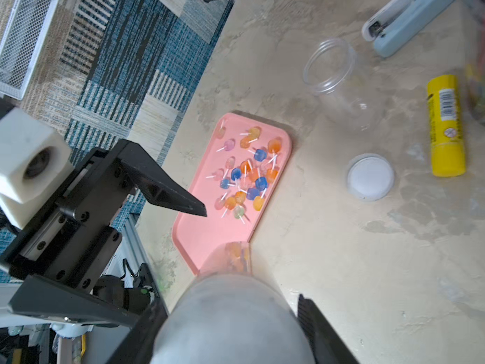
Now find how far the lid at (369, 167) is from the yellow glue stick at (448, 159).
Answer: 79 millimeters
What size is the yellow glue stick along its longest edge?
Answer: 101 millimeters
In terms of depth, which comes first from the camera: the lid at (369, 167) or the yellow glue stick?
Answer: The yellow glue stick
